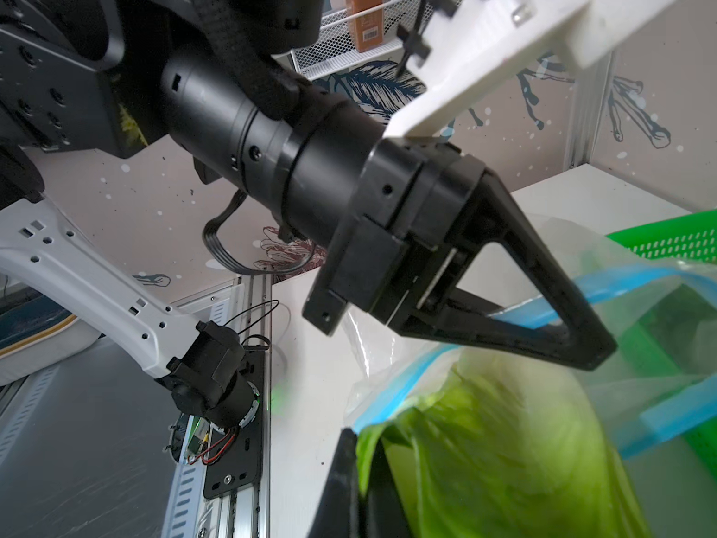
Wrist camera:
Question: Estimate the distance from the camera to the surface at (340, 252). (in centimeters)
Answer: roughly 10.1 cm

Question: How far does the camera sit from the surface at (711, 456) in centimeters?
Answer: roughly 27.2 cm

Question: What depth does the camera see the surface at (10, 87) at in centimeters?
Answer: roughly 13.4 cm

Question: is the surface at (252, 419) more distant from the lens than the surface at (287, 219)
Return a boolean.
Answer: true

Question: The surface at (252, 419) and the surface at (333, 136): distance in centimeters?
Answer: roughly 42.4 cm

Question: How far away from the viewer does the surface at (333, 136) sit in centimeters?
Answer: roughly 12.4 cm

Question: For this image, determine the depth of the surface at (331, 212). (in centimeters)
Answer: roughly 12.4 cm

Question: Using depth, how far is the surface at (340, 252) from the surface at (331, 212) in centimeters?
Answer: roughly 2.9 cm

